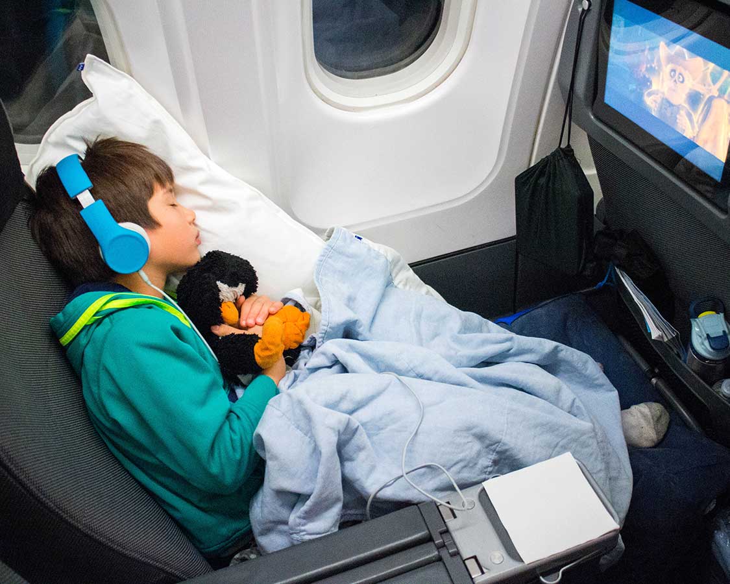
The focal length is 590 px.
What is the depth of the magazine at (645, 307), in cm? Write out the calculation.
Edges: (615, 274), (685, 353)
True size ≈ 24.7 cm
Apparent size = √((685 - 615)² + (353 - 274)²) = 106 px
Depth = focal length · true size / apparent size = 590 · 24.7 / 106 = 137.5 cm
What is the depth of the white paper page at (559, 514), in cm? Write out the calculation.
Edges: (501, 524), (593, 488)
True size ≈ 14.8 cm
Apparent size = √((593 - 501)² + (524 - 488)²) = 99 px
Depth = focal length · true size / apparent size = 590 · 14.8 / 99 = 88.2 cm
